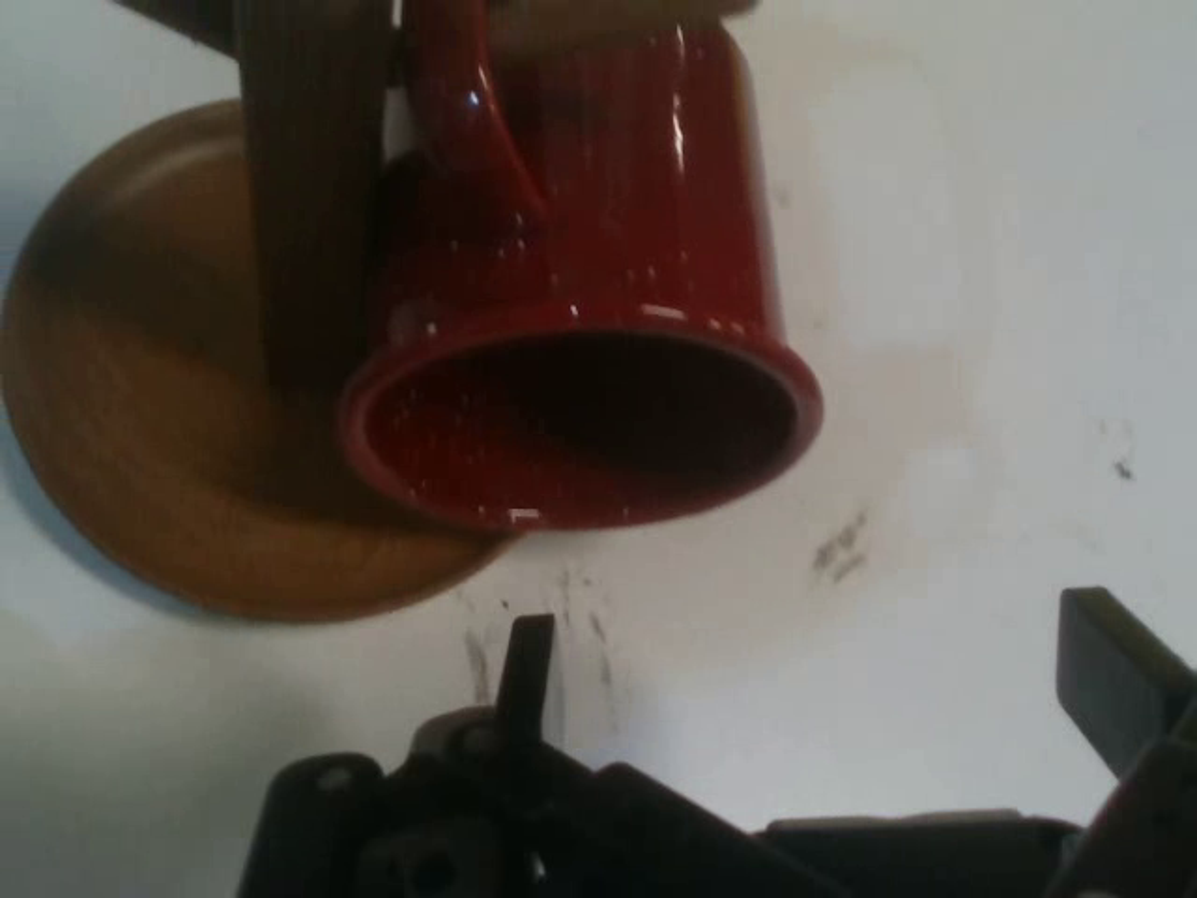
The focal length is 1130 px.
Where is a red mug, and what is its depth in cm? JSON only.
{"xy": [584, 365], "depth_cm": 29.0}
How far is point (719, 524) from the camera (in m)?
0.32
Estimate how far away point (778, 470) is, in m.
0.24
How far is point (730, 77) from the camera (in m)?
0.24
